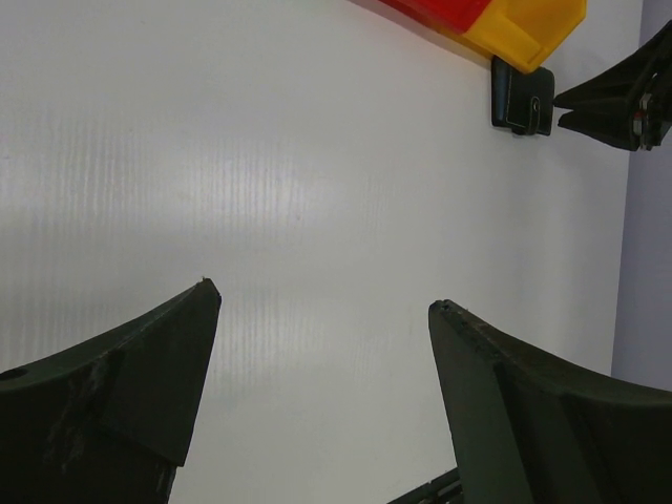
the point at x=438, y=483 depth value (m) ... 0.430
the point at x=112, y=148 z-depth (m) ... 0.222
farther object (the point at x=396, y=88 | the point at x=59, y=210) ... point at x=396, y=88
larger camera distance the point at x=114, y=337 or the point at x=578, y=318 ... point at x=578, y=318
the point at x=448, y=350 distance to camera (m) ... 0.125
